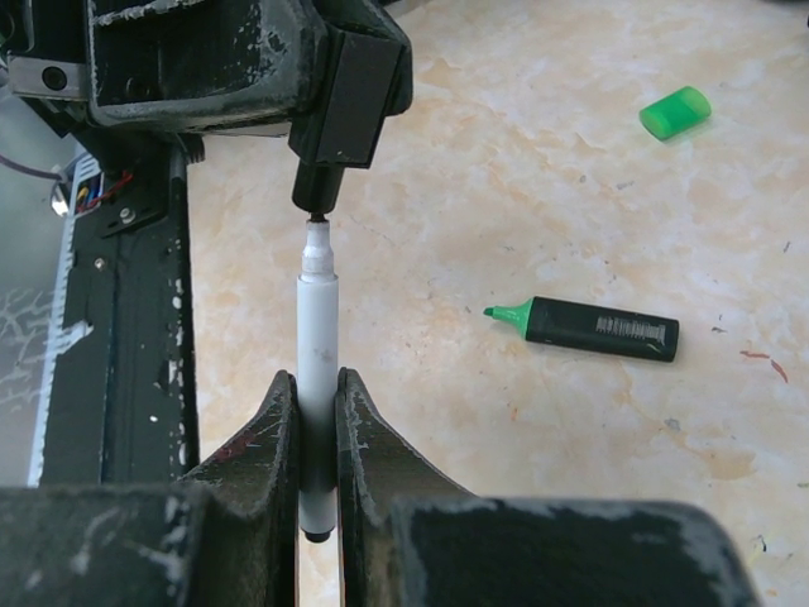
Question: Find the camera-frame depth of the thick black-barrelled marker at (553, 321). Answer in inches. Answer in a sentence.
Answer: The depth of the thick black-barrelled marker at (553, 321) is 11.7 inches.

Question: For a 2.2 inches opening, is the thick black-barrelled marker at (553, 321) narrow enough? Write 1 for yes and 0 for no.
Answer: 1

